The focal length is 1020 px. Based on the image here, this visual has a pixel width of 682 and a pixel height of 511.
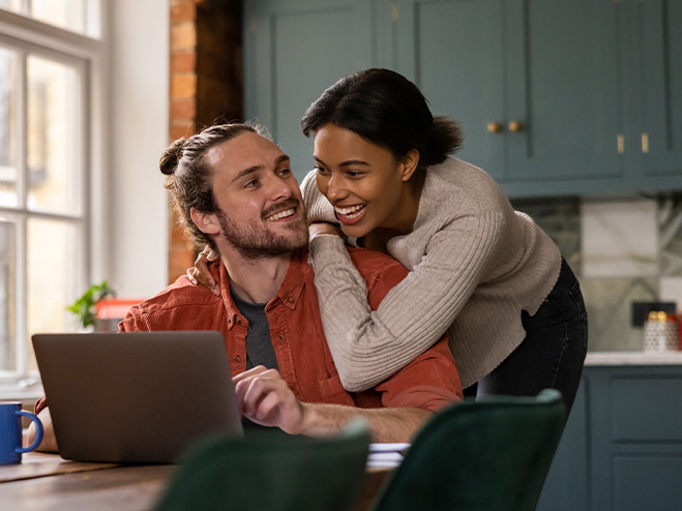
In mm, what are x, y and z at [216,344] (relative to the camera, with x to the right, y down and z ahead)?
(-150, 108, 1224)

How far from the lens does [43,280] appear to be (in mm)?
3685

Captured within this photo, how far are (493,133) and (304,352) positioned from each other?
215cm

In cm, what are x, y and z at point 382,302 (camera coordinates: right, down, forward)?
(7, 8, 173)

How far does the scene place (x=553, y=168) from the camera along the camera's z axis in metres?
3.69

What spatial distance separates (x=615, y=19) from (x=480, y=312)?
1.85 m

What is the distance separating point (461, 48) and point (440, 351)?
7.58 ft

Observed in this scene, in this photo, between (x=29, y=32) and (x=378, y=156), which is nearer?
(x=378, y=156)

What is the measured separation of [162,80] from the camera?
3.86 m

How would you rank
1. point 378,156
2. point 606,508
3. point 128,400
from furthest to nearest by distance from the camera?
point 606,508 > point 378,156 > point 128,400

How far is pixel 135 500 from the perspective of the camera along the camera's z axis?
1.00 metres

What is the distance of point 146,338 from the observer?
1265 millimetres

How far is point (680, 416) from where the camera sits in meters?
3.27

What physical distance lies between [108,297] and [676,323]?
2.09 meters

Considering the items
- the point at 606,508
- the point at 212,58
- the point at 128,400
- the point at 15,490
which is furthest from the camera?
the point at 212,58

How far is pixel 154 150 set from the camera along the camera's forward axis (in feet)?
12.7

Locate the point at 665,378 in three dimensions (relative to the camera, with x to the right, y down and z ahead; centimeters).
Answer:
(104, 39, 330)

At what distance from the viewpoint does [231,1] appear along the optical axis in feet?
13.4

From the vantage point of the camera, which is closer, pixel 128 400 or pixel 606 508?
pixel 128 400

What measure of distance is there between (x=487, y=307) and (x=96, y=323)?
1639 millimetres

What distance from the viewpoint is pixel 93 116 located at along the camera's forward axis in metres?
3.92

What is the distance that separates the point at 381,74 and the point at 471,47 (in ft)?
6.41

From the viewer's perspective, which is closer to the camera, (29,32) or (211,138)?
(211,138)
